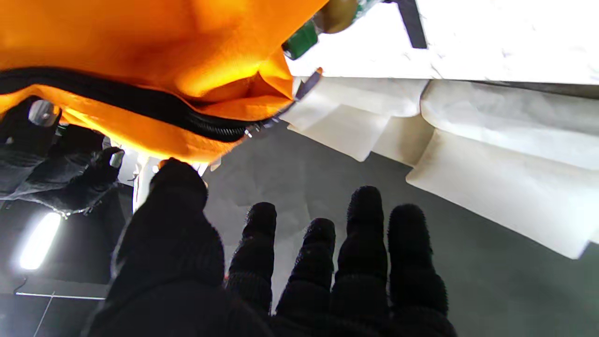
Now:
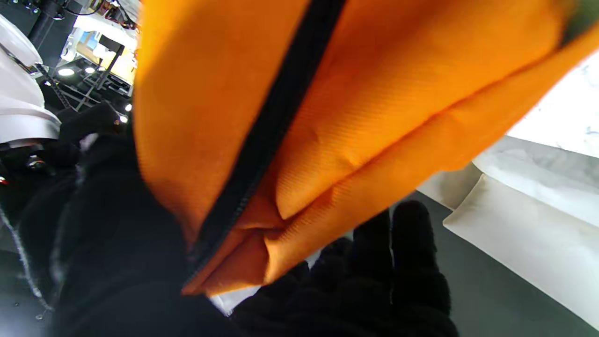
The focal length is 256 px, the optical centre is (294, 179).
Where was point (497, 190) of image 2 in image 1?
[451, 141]
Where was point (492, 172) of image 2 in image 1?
[443, 126]
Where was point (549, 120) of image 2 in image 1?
[471, 52]
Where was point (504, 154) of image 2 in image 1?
[452, 108]
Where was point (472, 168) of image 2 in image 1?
[425, 125]
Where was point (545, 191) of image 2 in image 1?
[491, 133]
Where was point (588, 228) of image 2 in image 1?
[532, 159]
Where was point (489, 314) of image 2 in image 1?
[458, 254]
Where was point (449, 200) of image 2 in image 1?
[409, 158]
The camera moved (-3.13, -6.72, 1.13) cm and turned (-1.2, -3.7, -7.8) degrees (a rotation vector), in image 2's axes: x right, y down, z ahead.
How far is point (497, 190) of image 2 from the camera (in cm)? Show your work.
In image 1: (451, 141)
Lens distortion: small
Corrected for the turn = (451, 141) rotated by (1.2, 3.7, 7.8) degrees = (479, 158)
Shift in y = 158 - 190 = -32 px
Pixels from centre = 158 - 179 = -21 px
Depth = (focal length · move down - pixels from centre · move ahead) / shift = (256 · (-6.72) - (-21) · 1.13) / (-32) = (-1720.32 - (-23.73)) / (-32) = -1696.59 / (-32) = 53.0 cm
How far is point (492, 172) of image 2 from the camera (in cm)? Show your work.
In image 1: (443, 126)
Lens distortion: small
Corrected for the turn = (443, 126) rotated by (1.2, 3.7, 7.8) degrees = (473, 141)
Shift in y = 141 - 172 = -31 px
Pixels from centre = 141 - 179 = -38 px
Depth = (focal length · move down - pixels from centre · move ahead) / shift = (256 · (-6.72) - (-38) · 1.13) / (-31) = (-1720.32 - (-42.94)) / (-31) = -1677.38 / (-31) = 54.1 cm
